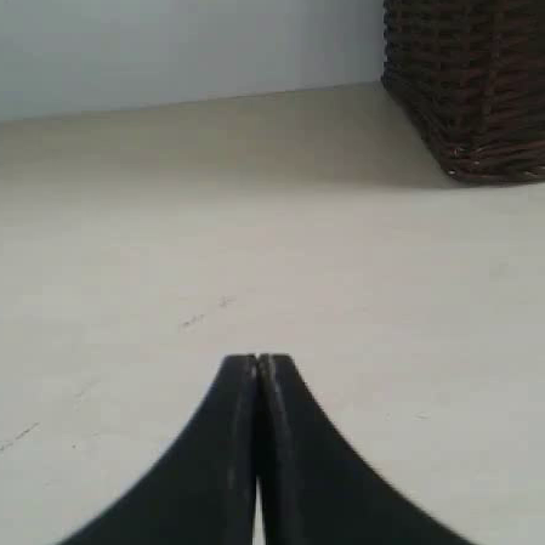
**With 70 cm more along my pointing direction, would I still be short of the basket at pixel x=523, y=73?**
no

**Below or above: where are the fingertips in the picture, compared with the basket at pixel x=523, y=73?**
In the picture, the fingertips are below the basket at pixel x=523, y=73.

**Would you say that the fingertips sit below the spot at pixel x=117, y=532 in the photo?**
No.

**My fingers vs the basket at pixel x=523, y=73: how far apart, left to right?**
It's 7 in right.

